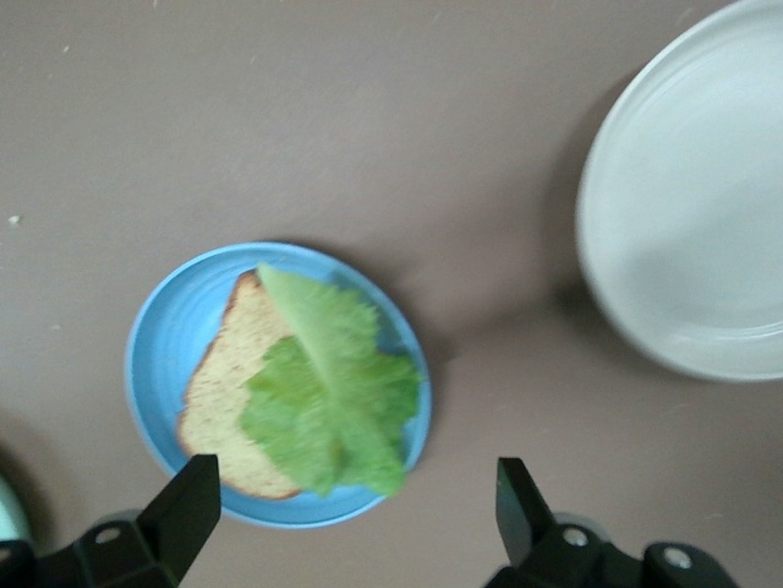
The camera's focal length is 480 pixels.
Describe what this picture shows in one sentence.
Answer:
A slice of bread topped with a lettuce leaf sits on a blue plate, with part of a white plate to the right and two black gripper fingers at the bottom edge.
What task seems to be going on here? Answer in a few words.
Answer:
Making a sandwich
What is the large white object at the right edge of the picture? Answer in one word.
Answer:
Plate
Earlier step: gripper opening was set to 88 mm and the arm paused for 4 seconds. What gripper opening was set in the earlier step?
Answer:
The gripper opening was set to 88 mm.
Is the bread at column 225, row 379 on the gripper's right or left side?
Answer:
Left.
